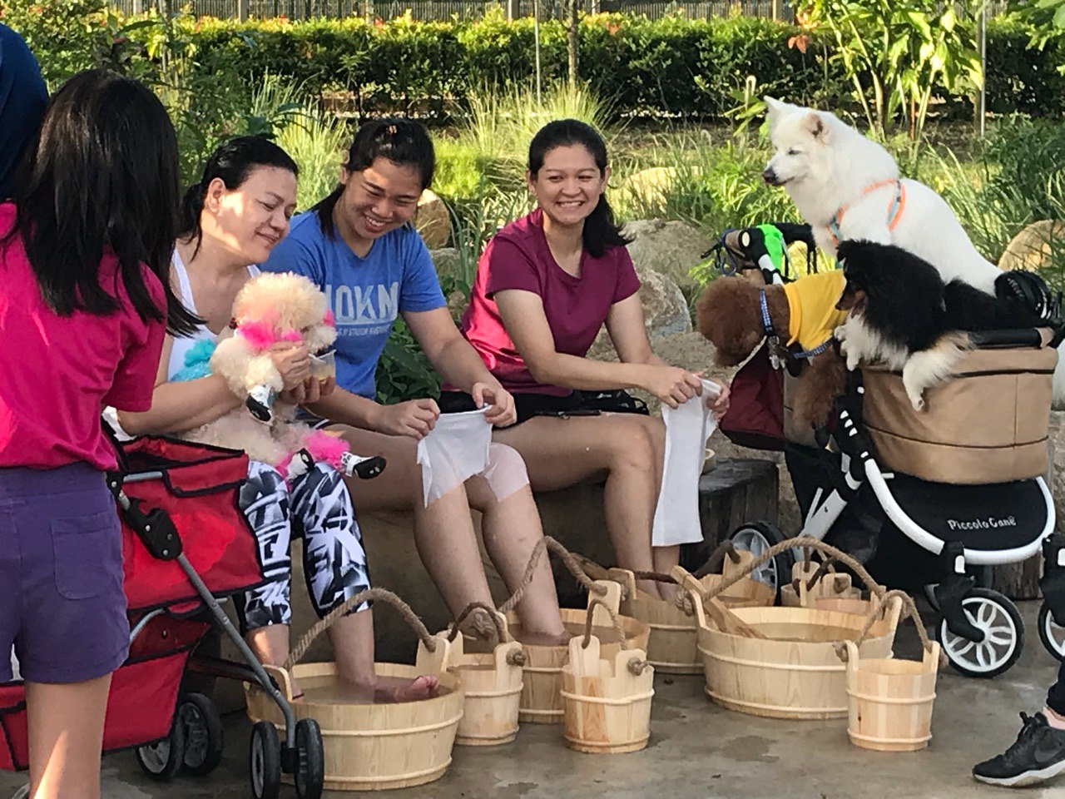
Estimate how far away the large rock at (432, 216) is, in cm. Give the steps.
Edges: (420, 197), (446, 245)
Real span ≈ 32.8 cm
Span in pixels = √((446 − 420)² + (245 − 197)²) = 55 px
Focal length ≈ 1550 px
Distance = focal length × real span / span in pixels = 1550 × 32.8 / 55 = 924.4 cm
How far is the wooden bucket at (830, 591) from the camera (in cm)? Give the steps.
Edges: (780, 592), (870, 602)
Real span ≈ 27.2 cm
Span in pixels = √((870 − 780)² + (602 − 592)²) = 91 px
Distance = focal length × real span / span in pixels = 1550 × 27.2 / 91 = 463.3 cm
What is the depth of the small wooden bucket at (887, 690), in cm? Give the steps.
Edges: (892, 658), (892, 751)
Real span ≈ 23.3 cm
Span in pixels = 751 − 658 = 93 px
Distance = focal length × real span / span in pixels = 1550 × 23.3 / 93 = 388.3 cm
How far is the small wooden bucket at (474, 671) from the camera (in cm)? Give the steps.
Edges: (479, 603), (471, 746)
Real span ≈ 35.6 cm
Span in pixels = √((479 − 471)² + (746 − 603)²) = 143 px
Distance = focal length × real span / span in pixels = 1550 × 35.6 / 143 = 385.9 cm
